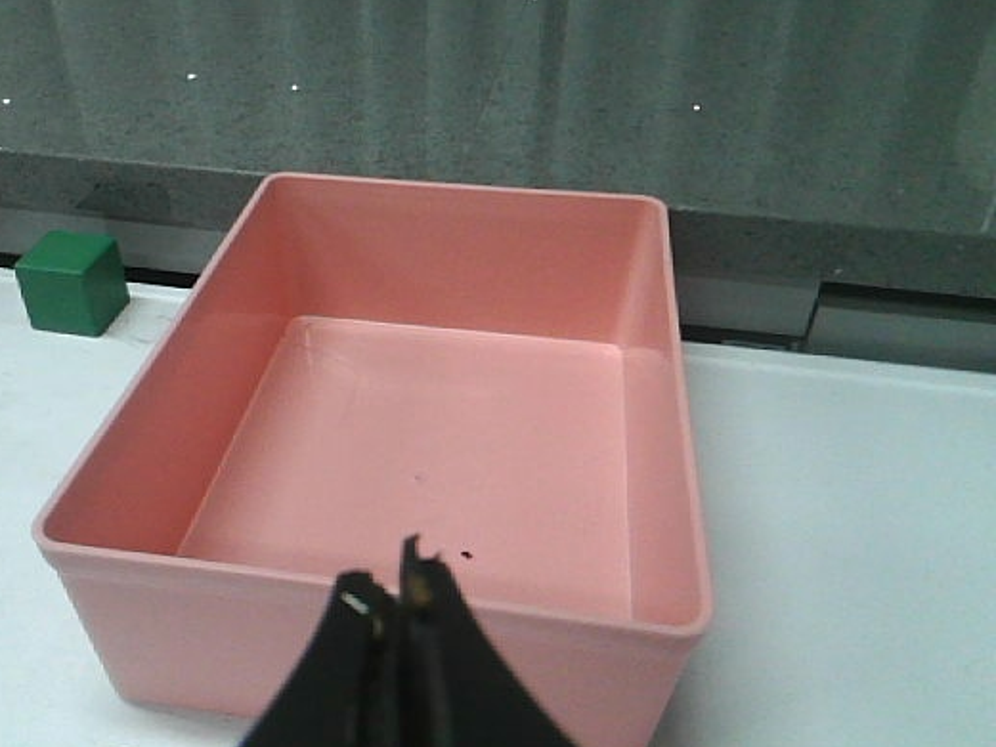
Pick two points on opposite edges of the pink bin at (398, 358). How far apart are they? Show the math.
Actual size ≈ 23.5 cm
Edges: (114, 409), (697, 495)
Apparent size = sqrt((697 - 114)^2 + (495 - 409)^2) = 589 px
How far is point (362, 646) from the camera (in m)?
0.09
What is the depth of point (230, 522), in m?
0.48
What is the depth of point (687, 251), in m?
0.57
